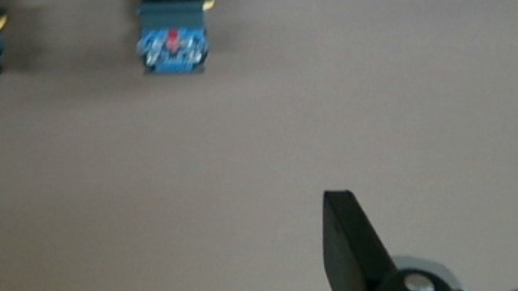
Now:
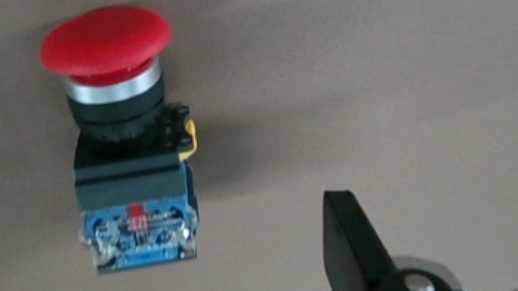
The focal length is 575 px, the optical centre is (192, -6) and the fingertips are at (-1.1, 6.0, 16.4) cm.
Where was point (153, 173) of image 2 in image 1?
[186, 12]
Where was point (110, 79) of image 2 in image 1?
out of view
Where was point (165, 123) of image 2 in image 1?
out of view
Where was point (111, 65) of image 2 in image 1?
out of view
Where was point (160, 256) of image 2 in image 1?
[182, 68]
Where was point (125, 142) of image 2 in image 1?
out of view
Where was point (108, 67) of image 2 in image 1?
out of view
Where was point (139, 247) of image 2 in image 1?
[171, 60]
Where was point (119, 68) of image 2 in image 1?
out of view
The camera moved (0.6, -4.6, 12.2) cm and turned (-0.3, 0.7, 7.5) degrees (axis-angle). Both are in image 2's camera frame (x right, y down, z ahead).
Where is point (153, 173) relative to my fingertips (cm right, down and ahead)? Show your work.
In image 1: (186, 12)
Lens distortion: small
With the camera's turn undone = (186, 12) rotated by (0.3, -0.7, -7.5) degrees = (181, 10)
Shift in y = 10 - 173 = -163 px
Pixels from centre = 10 - (-6) = 16 px
Depth = (focal length × move down - pixels from centre × move ahead) / shift = (575 × (-4.6) - 16 × 12.2) / (-163) = (-2645 - 195.2) / (-163) = -2840.2 / (-163) = 17.4 cm
Right of the camera = (x - centre x) × depth / focal length = (153 - 192) × 17.4 / 575 = -1.2 cm
Down from the camera = (y - centre y) × depth / focal length = (173 - (-6)) × 17.4 / 575 = 5.4 cm
From the fingertips = (right, down, depth) - fingertips = (-1.2, 5.4, 17.4) - (-1.1, 6.0, 16.4) = (-0.1, -0.6, 1.0) cm
Would the fingertips close on that exact spot? maybe
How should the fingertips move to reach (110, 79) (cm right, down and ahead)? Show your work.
In image 1: out of view, so can't triangulate
Depth ≈ 16.5 cm
Right of the camera = (x - centre x) × depth / focal length = (110 - 192) × 16.5 / 575 = -2.4 cm
Down from the camera = (y - centre y) × depth / focal length = (79 - (-6)) × 16.5 / 575 = 2.4 cm
From the fingertips = (right, down, depth) - fingertips = (-2.4, 2.4, 16.5) - (-1.1, 6.0, 16.4) = (-1.3, -3.6, 0.1) cm
Would the fingertips close on that exact spot? no
